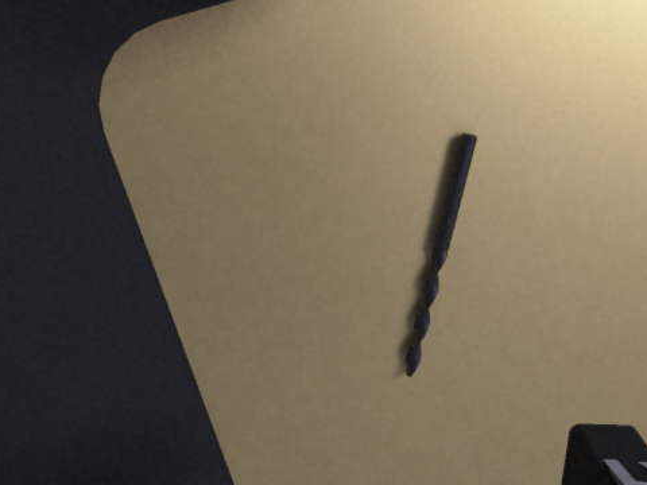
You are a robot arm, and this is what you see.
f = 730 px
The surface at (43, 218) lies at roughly 5.8 inches from the camera.
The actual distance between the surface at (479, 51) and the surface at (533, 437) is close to 3.8 inches.
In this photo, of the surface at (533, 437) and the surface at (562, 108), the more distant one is the surface at (533, 437).
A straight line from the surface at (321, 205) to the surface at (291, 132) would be 0.7 inches long.
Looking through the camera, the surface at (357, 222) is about 6.2 inches away.
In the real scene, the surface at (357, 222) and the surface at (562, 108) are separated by 1.9 inches, point to point.
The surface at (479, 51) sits 5.8 inches from the camera.
